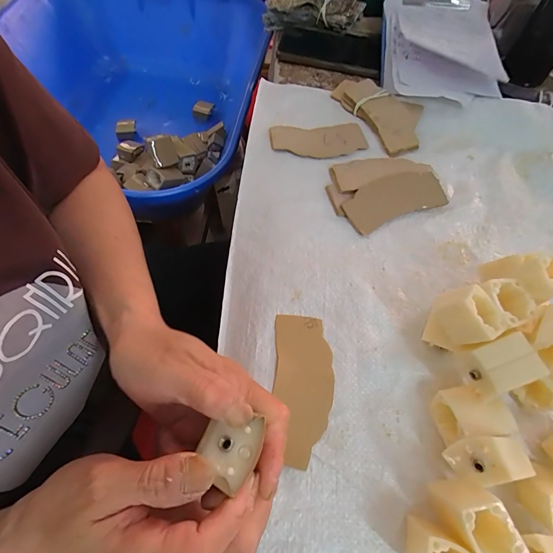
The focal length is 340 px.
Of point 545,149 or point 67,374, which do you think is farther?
point 545,149

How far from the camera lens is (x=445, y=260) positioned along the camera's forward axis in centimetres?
33.1

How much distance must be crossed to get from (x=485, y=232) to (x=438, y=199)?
0.059 metres

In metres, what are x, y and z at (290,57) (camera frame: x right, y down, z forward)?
(0.018, -0.299, 0.465)

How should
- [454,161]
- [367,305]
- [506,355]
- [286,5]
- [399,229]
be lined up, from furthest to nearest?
[286,5], [454,161], [399,229], [367,305], [506,355]

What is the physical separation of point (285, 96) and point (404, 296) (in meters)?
0.289

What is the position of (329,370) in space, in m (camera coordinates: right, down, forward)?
(0.042, 0.075, 0.271)

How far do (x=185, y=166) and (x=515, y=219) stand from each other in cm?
45.0

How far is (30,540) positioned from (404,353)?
0.859ft

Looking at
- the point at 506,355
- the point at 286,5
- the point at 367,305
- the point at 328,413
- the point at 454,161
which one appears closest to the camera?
the point at 506,355

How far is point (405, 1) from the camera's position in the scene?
19.55 inches

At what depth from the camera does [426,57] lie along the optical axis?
1.417ft

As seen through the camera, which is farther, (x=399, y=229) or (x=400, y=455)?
(x=399, y=229)

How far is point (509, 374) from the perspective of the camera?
8.75 inches

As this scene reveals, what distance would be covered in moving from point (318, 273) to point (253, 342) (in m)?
0.086

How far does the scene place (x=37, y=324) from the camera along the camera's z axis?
21.7 cm

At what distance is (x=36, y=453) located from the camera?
230 millimetres

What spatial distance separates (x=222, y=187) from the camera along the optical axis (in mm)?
1246

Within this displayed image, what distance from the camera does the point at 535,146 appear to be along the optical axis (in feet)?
1.376

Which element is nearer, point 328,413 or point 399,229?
point 328,413

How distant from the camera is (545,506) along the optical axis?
0.214m

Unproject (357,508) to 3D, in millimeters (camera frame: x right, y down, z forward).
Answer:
(55, 157, 229)

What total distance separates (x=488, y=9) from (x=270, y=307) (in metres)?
0.558
